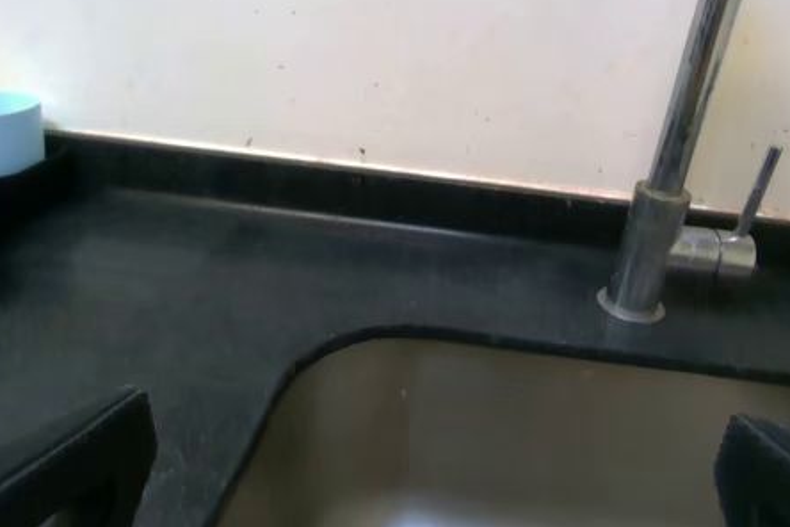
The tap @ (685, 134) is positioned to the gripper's right.
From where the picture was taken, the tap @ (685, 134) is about thirty-seven centimetres away.
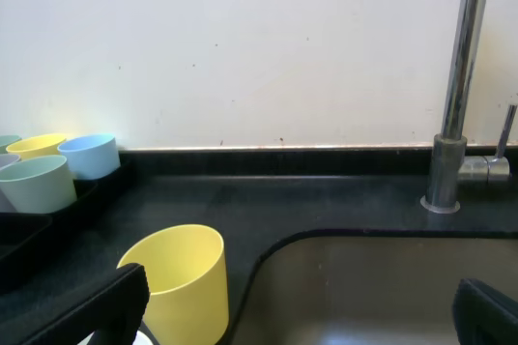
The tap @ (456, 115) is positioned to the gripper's right.
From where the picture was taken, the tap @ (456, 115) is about thirty-six centimetres away.
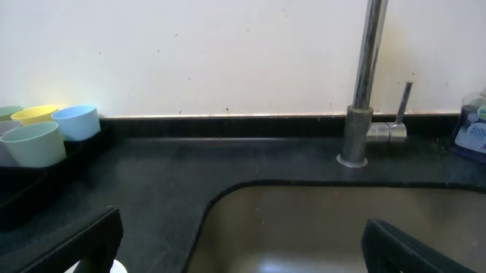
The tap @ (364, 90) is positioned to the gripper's right.
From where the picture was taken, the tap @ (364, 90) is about thirty-six centimetres away.
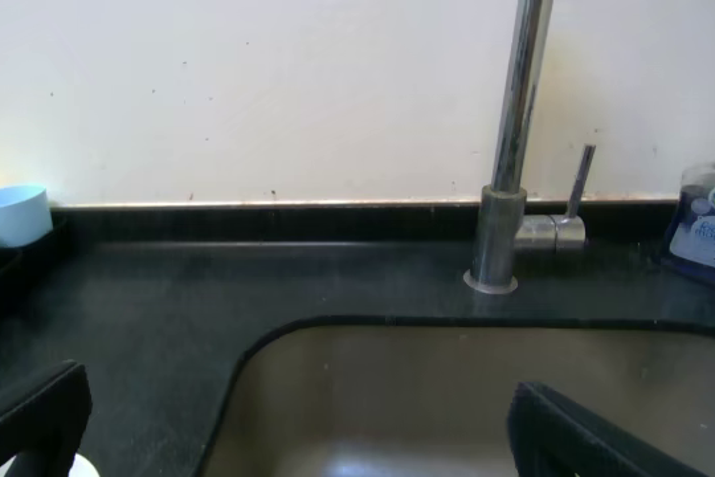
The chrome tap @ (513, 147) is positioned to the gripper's right.
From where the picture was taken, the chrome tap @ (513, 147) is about thirty-six centimetres away.
